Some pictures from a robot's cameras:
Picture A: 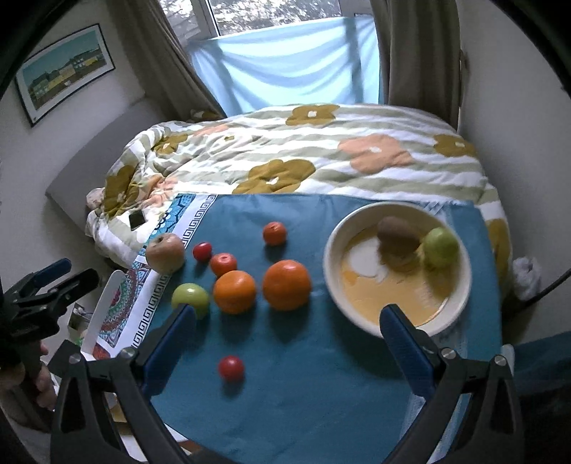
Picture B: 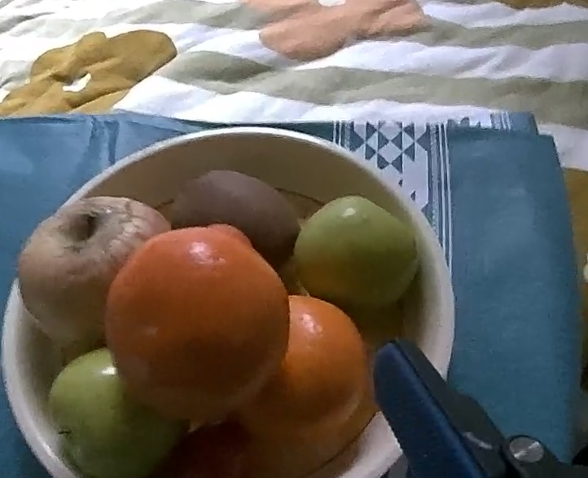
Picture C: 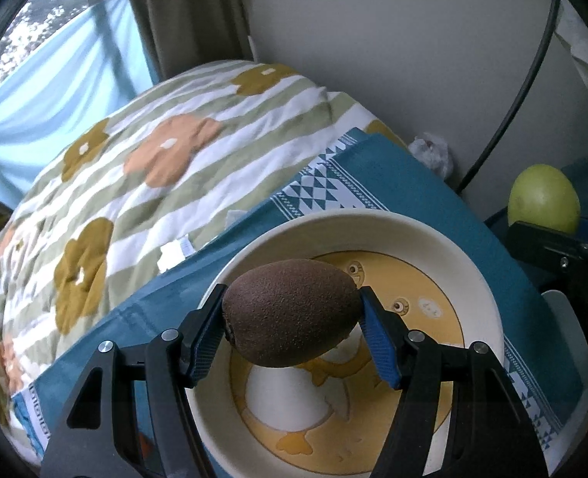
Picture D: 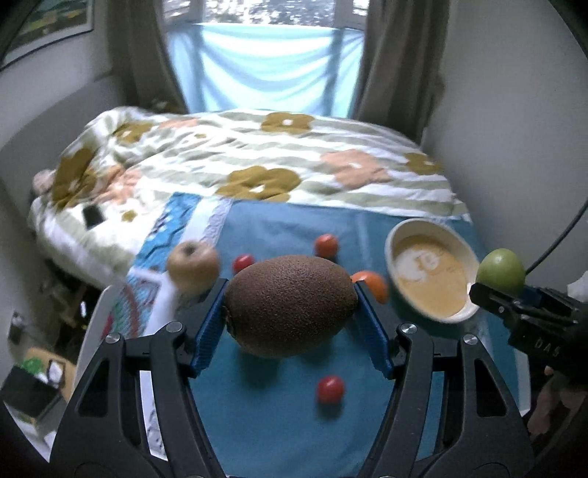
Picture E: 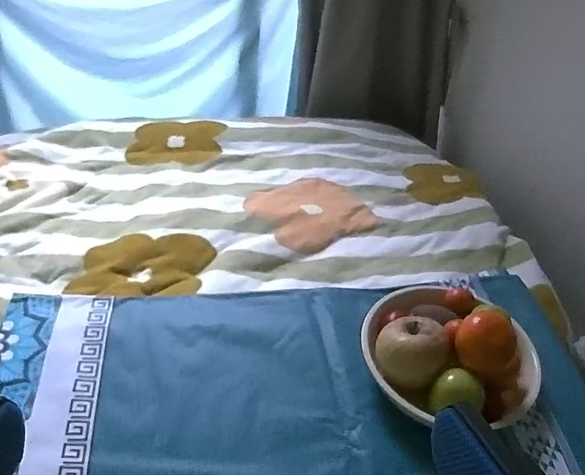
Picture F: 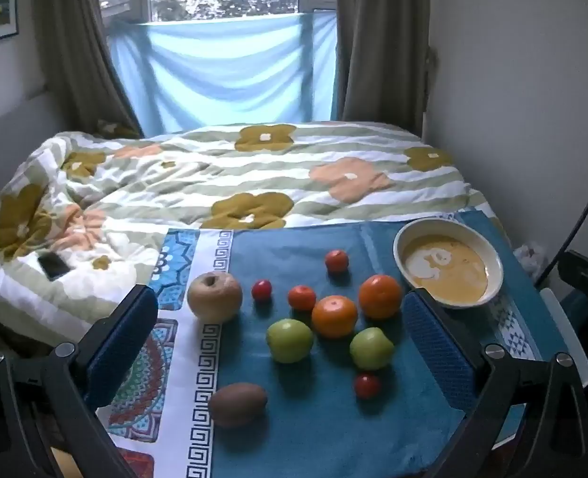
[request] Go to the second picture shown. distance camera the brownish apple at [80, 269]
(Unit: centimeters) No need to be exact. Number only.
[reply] 18
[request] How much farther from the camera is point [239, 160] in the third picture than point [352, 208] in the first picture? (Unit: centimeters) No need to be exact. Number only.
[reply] 14
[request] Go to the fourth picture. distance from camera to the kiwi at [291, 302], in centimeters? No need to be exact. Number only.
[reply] 8
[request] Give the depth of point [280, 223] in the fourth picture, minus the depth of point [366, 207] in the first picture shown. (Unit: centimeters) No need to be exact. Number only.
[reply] 8
